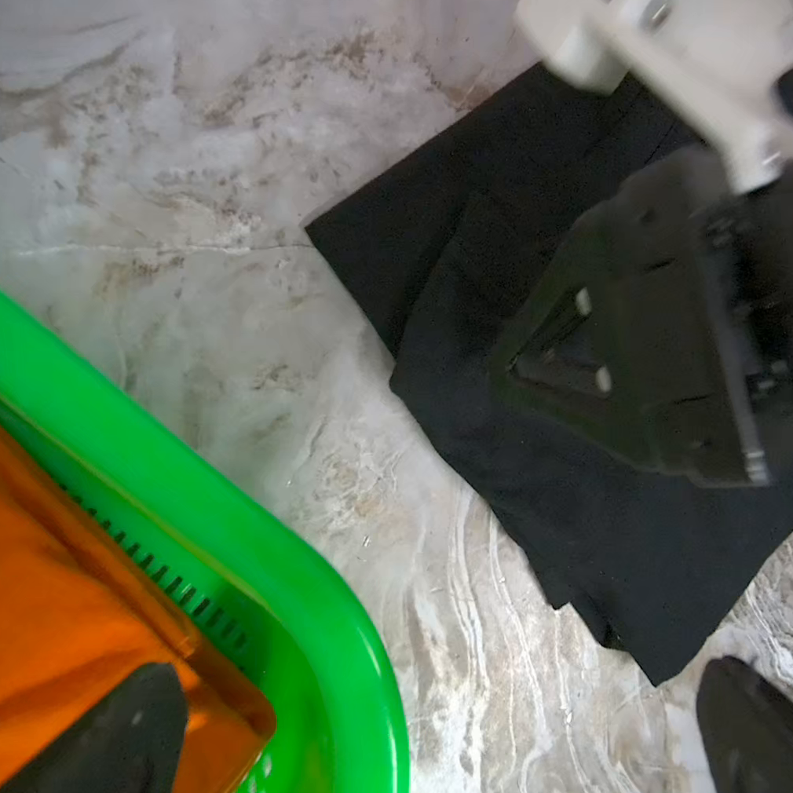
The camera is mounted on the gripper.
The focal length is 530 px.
| sideways offset of the green basket located at 316,652 from fingertips | left: 0.038 m |
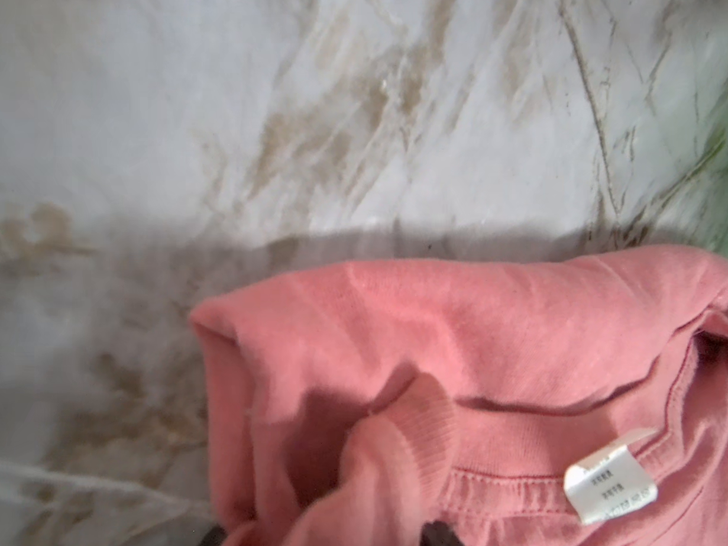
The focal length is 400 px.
| sideways offset of the sticker located at 611,487 from fingertips | right: 0.099 m |
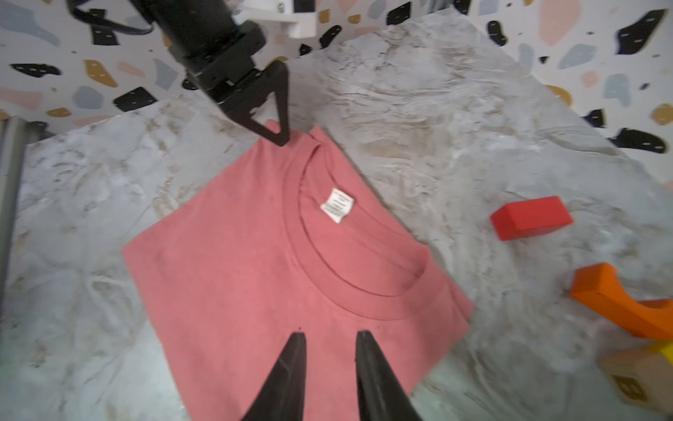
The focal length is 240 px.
| sideways offset of the red block located at 529,218 from fingertips | right: 0.193 m |
